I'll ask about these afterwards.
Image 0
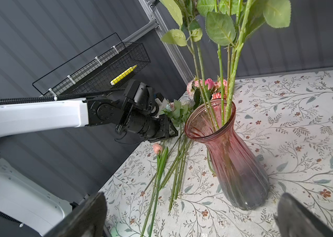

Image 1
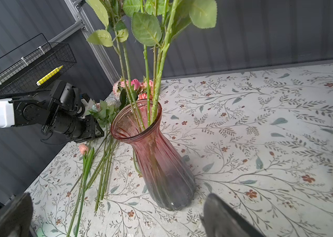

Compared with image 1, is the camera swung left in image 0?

Yes.

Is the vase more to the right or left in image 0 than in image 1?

Right.

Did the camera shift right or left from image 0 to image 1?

Right.

